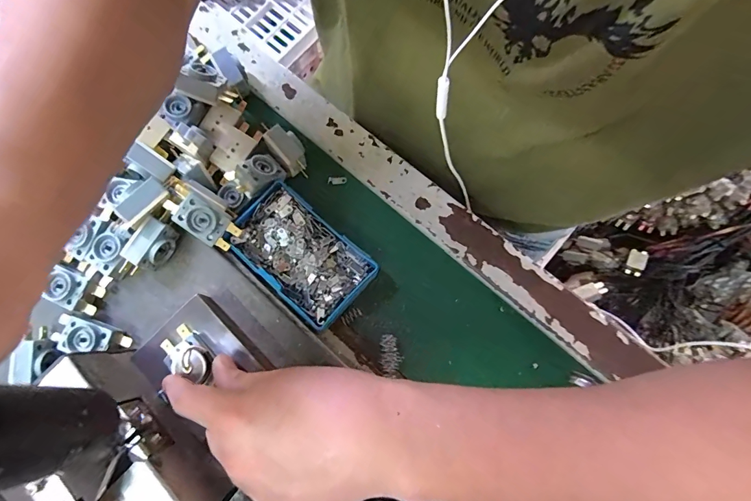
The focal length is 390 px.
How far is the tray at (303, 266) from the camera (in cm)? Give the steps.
Opposite edges: (245, 209), (352, 303)
Real span ≈ 11.9 cm
Apparent span = √((352 − 245)² + (303 − 209)²) = 142 px
Distance = focal length × real span ÷ apparent span = 390 × 11.9 ÷ 142 = 32.7 cm
